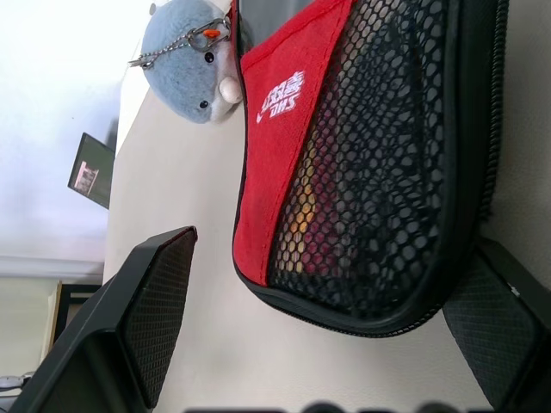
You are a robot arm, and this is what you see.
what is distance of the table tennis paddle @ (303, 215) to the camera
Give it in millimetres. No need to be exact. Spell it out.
one hundred twenty-one millimetres
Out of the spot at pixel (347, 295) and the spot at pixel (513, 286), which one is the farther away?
the spot at pixel (347, 295)
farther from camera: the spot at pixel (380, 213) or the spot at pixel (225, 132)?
the spot at pixel (225, 132)
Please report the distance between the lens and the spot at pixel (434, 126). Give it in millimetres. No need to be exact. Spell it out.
seventy-nine millimetres
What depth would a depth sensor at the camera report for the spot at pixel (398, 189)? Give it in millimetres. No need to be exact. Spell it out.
eighty-four millimetres
